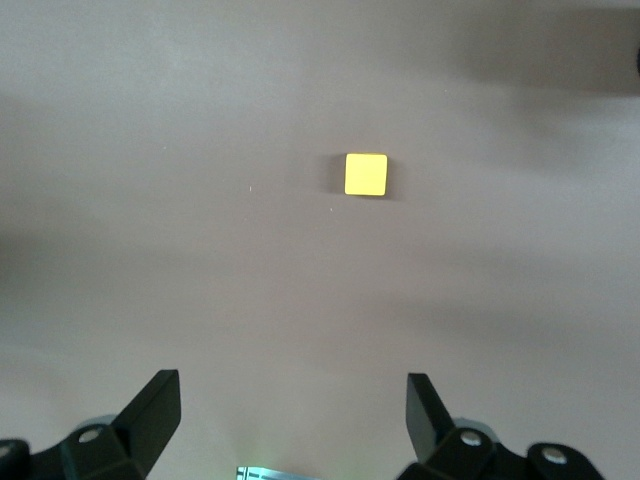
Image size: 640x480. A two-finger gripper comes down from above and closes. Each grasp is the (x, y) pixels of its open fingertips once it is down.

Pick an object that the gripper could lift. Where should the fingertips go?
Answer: [[338, 172], [391, 172]]

